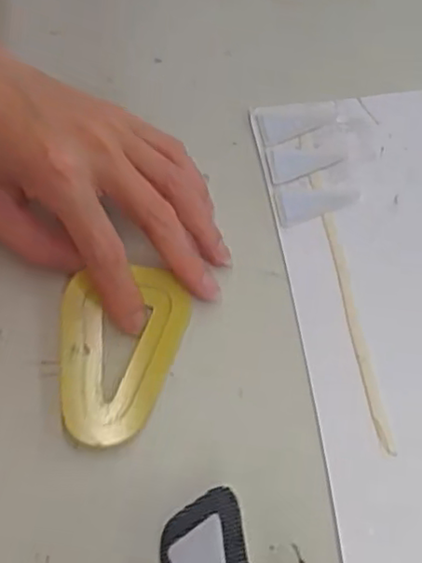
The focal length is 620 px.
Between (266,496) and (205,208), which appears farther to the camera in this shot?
(205,208)

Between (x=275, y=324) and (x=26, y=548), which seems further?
(x=275, y=324)

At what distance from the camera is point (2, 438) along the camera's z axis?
1.063ft

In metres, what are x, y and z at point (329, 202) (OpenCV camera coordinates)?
(0.069, -0.046, 0.355)

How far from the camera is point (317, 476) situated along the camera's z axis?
307 mm

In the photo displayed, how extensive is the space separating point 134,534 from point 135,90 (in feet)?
0.826

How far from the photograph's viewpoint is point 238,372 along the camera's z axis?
0.329 metres

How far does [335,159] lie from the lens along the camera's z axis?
1.199ft

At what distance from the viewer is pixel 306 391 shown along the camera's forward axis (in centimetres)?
32.2

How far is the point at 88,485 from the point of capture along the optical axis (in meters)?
0.313

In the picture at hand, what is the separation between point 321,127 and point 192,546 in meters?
0.235

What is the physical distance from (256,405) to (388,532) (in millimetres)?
82

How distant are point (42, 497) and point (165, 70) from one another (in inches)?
10.01

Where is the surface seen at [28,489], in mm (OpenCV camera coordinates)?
(-79, 89, 314)

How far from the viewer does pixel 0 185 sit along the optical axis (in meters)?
0.315

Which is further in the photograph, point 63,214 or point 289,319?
point 289,319

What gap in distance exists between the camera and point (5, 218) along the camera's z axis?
323 mm

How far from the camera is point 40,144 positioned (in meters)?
0.297

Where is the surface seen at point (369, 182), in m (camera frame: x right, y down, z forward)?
(0.095, -0.059, 0.358)

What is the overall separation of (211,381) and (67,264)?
0.094 meters

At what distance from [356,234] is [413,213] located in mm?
37
